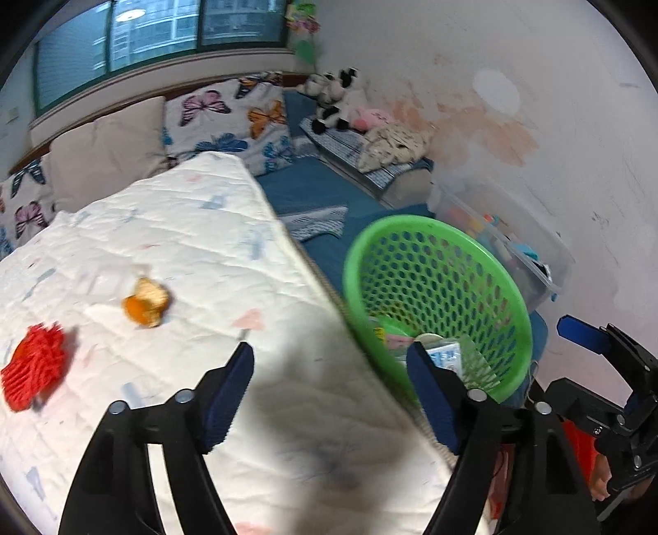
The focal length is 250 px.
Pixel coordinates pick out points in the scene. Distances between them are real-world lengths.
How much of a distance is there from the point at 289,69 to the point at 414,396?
2086 mm

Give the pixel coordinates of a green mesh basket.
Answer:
(432, 280)

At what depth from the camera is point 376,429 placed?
16.4 centimetres

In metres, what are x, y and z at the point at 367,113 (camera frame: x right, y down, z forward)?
(0.171, -0.730, 0.927)

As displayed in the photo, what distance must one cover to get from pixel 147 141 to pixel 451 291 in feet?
3.63

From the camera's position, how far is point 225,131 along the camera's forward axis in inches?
32.91

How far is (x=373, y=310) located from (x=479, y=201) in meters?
0.66

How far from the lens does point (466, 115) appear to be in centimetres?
66.9

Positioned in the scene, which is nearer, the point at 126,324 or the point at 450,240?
the point at 126,324

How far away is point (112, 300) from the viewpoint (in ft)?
0.67

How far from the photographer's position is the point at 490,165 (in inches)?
26.99

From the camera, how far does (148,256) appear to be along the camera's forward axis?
0.820 feet

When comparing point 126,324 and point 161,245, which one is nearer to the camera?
point 126,324

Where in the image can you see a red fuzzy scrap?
[35,368]

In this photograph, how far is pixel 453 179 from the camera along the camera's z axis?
2.207 ft

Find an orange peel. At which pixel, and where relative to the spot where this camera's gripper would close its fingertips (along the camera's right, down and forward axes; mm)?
(147, 303), offset (-166, -13, 59)

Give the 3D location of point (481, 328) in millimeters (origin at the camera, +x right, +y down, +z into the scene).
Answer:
(243, 76, 343)

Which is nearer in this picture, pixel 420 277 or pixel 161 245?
pixel 161 245

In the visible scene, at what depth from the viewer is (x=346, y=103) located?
94.8 cm

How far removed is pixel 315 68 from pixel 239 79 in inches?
26.89

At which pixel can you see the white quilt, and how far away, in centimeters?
(164, 246), 26.3 centimeters
